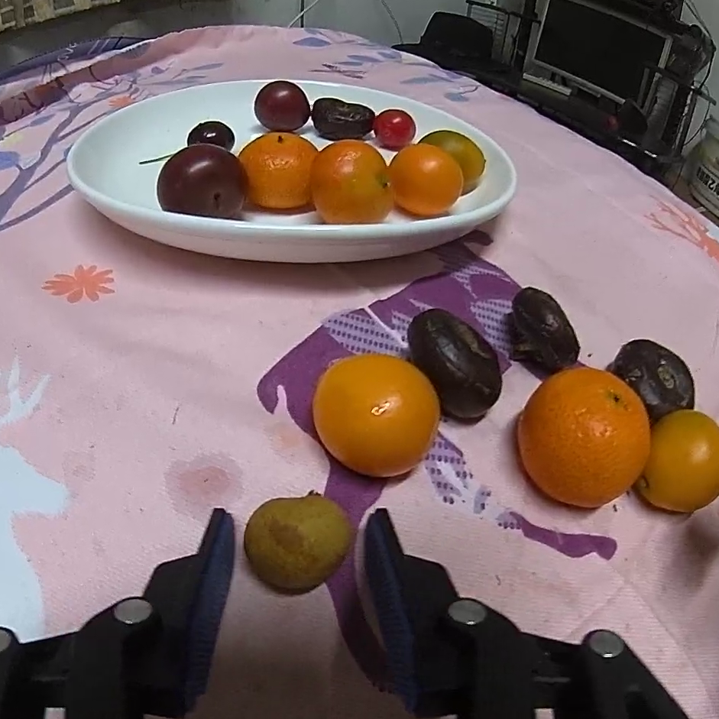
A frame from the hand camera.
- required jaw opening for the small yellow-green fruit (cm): 3
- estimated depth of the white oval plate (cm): 23
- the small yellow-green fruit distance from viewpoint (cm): 11
